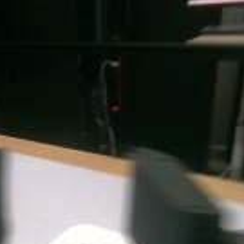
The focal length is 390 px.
further back: the spot at pixel (156, 4) or the spot at pixel (76, 60) = the spot at pixel (156, 4)
farther from camera (the spot at pixel (183, 53) vs the spot at pixel (91, 123)) = the spot at pixel (91, 123)
viewer distance to the spot at pixel (183, 156) = 239 cm
the spot at pixel (44, 152) depth value = 61 cm
the spot at pixel (210, 45) distance to camera = 117 cm
straight-line distance the spot at pixel (76, 60) to the spot at pixel (210, 45) = 74 cm
3D distance between the spot at pixel (44, 152) and the spot at pixel (183, 53) = 67 cm
the spot at pixel (91, 123) / the spot at pixel (183, 156) distance = 57 cm
